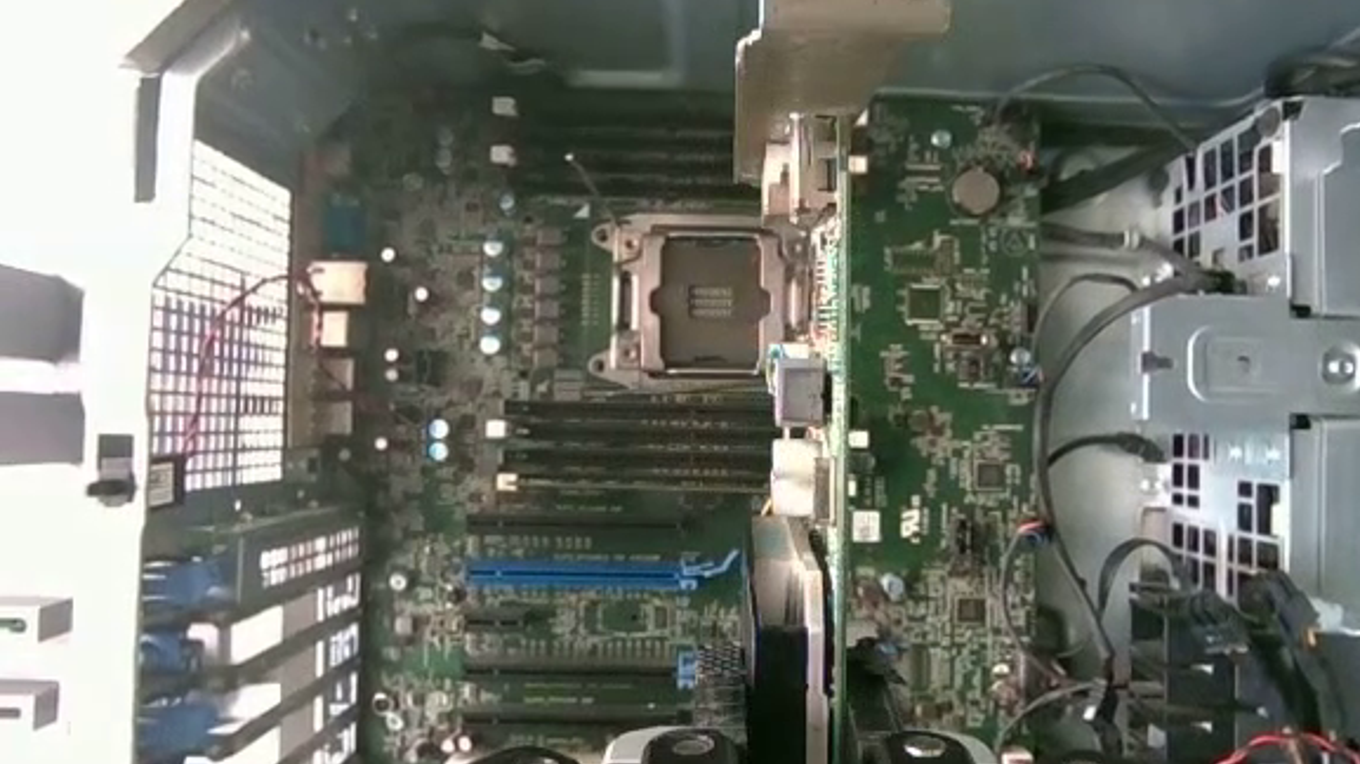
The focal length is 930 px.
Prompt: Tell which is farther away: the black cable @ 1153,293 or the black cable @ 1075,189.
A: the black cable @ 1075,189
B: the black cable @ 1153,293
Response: A: the black cable @ 1075,189

